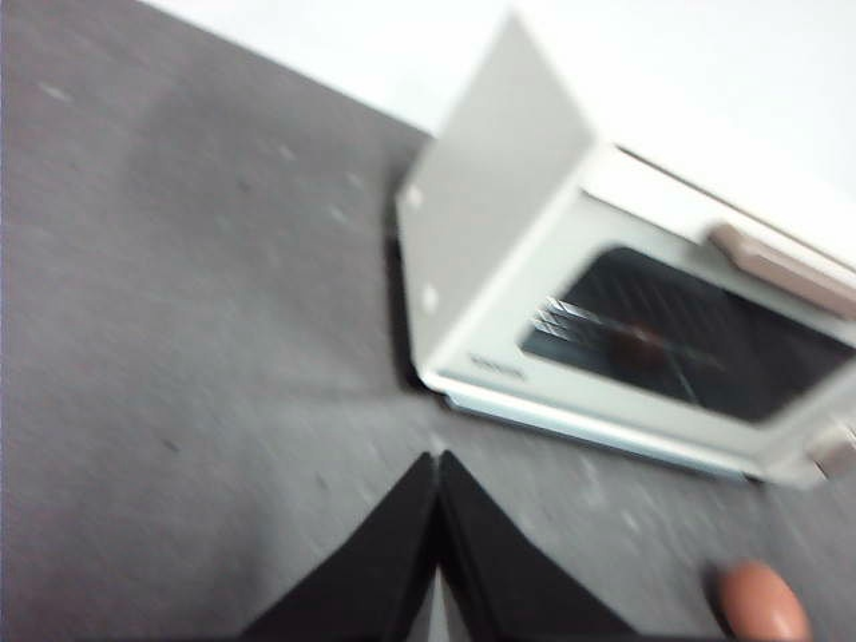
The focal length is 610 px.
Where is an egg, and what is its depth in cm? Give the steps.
Position in the image: (763, 606)
Edges: (720, 601), (799, 601)
Size in pixels = 799 − 720 = 79 px
True size ≈ 4.8 cm
Distance from the camera = focal length × true size / size in pixels = 610 × 4.8 / 79 = 37.1 cm
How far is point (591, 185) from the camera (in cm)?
27.8
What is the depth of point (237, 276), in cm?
39.4
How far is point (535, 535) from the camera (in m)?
0.360
